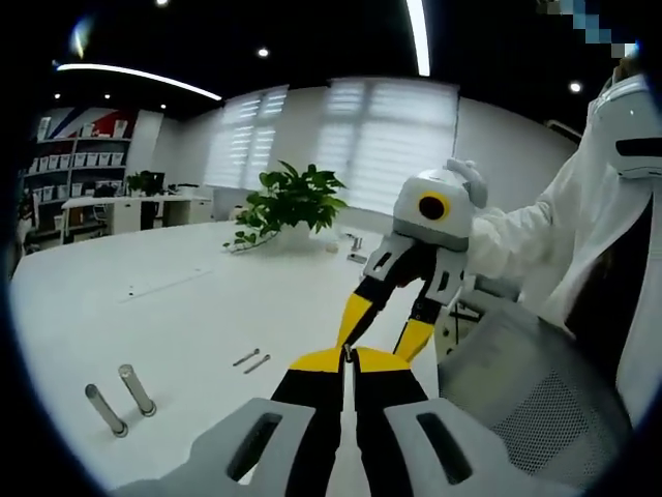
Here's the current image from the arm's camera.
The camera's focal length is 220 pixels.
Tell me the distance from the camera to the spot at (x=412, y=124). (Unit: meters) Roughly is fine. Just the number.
2.1
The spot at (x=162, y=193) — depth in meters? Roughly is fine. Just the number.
2.4
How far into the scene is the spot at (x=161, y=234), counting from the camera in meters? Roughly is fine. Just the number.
0.7
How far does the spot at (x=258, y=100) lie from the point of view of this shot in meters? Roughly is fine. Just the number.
2.8
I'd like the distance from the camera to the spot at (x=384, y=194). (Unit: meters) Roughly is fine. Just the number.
2.4
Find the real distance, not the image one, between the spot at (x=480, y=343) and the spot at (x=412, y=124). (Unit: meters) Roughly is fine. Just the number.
2.5
